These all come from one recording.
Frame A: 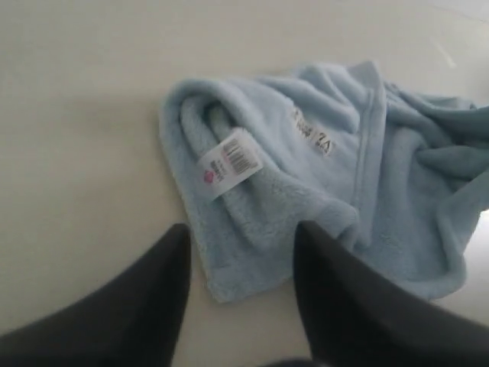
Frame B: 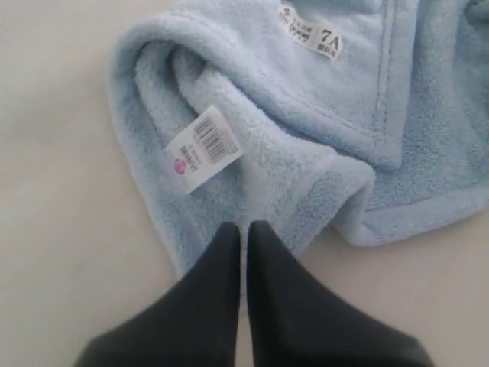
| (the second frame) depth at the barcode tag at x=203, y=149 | 0.21m |
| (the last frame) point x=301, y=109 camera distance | 0.23m |
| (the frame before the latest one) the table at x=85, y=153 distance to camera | 0.22m |
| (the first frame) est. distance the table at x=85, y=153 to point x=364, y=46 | 0.40m |
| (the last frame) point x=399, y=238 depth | 0.22m |
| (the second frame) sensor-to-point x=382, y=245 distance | 0.22m |
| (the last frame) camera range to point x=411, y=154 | 0.25m |
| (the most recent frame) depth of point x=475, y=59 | 0.28m |
